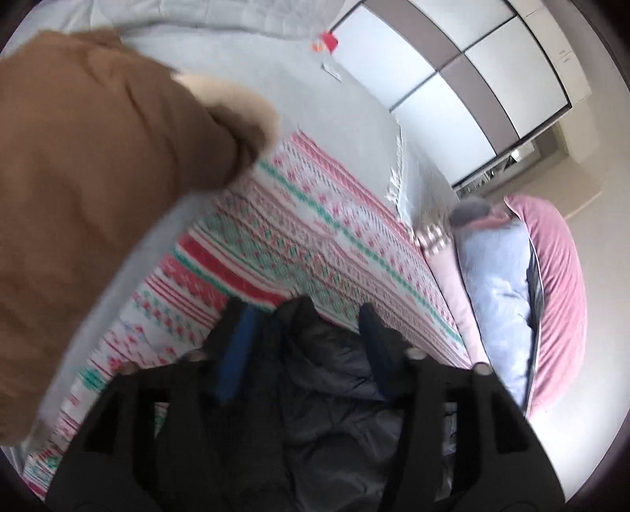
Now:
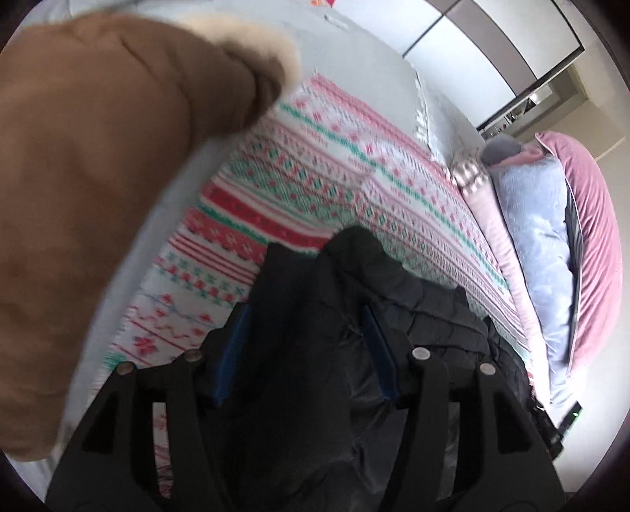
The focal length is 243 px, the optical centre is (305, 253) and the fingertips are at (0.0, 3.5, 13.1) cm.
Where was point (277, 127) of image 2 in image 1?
[252, 185]
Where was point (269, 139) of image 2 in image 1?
[243, 197]
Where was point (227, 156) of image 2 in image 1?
[204, 210]
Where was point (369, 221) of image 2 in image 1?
[324, 281]
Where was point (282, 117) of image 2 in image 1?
[258, 175]
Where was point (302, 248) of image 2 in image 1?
[259, 302]
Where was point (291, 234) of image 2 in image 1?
[250, 288]
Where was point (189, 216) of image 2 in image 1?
[164, 261]
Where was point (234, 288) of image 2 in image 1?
[196, 329]
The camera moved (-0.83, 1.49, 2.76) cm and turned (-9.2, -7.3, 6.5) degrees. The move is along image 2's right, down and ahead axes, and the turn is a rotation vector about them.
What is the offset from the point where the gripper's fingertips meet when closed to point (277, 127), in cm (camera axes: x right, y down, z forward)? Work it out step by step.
In image 1: (252, 185)
Lens distortion: too large to triangulate
Depth by eye ≈ 21.4 cm
Right of the camera ≈ -2.8 cm
Down from the camera ≈ -12.3 cm
Offset = (right, down, depth) - fingertips = (-2.8, -12.3, 21.4) - (0.0, 3.5, 13.1) = (-2.8, -15.8, 8.3) cm
Would the fingertips close on that exact spot? no
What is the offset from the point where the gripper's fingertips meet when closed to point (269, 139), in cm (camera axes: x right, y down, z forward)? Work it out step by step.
In image 1: (243, 197)
Lens distortion: too large to triangulate
Depth by eye ≈ 20.5 cm
Right of the camera ≈ -3.4 cm
Down from the camera ≈ -10.5 cm
Offset = (right, down, depth) - fingertips = (-3.4, -10.5, 20.5) - (0.0, 3.5, 13.1) = (-3.4, -14.0, 7.4) cm
Would the fingertips close on that exact spot? no
